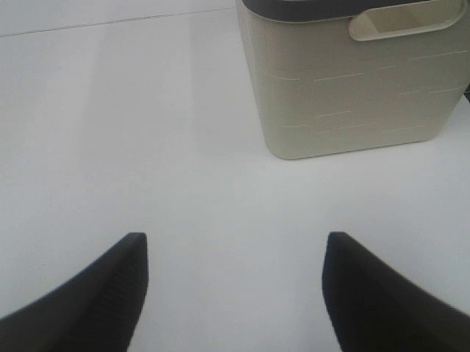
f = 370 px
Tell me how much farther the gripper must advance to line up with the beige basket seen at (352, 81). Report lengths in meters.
0.241 meters.
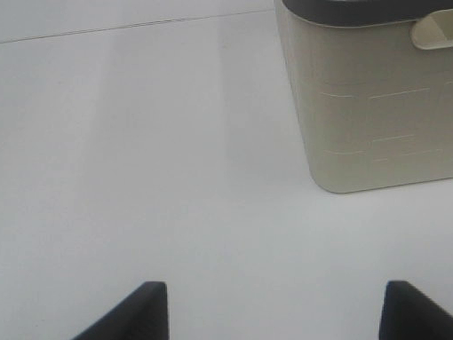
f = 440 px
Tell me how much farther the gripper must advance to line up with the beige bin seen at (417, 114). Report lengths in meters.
0.253 meters.
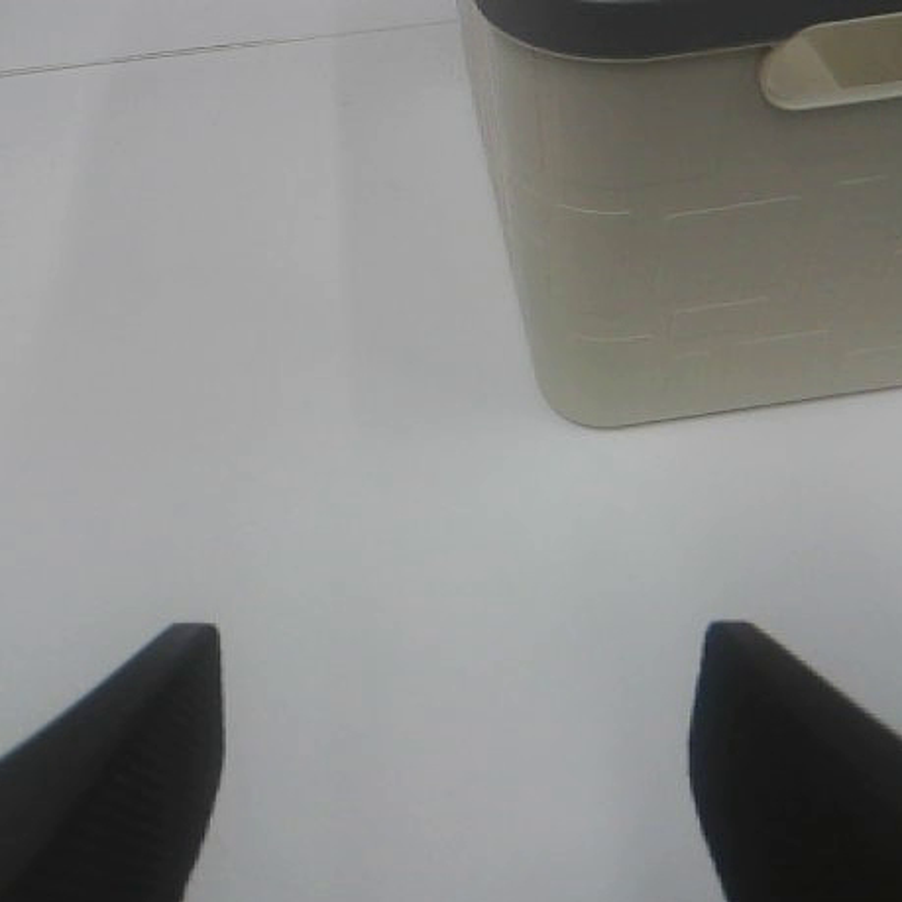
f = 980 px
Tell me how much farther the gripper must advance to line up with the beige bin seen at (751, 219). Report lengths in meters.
0.240 meters.
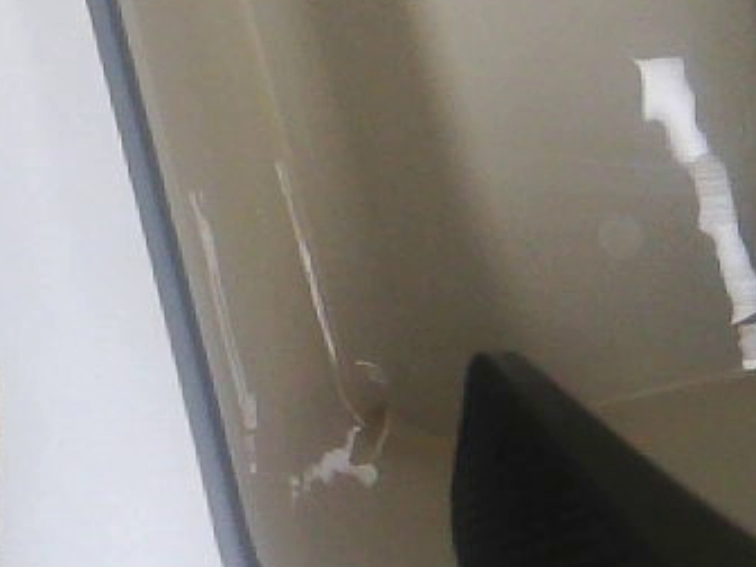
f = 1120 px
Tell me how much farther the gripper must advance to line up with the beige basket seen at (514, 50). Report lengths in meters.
0.277 meters.
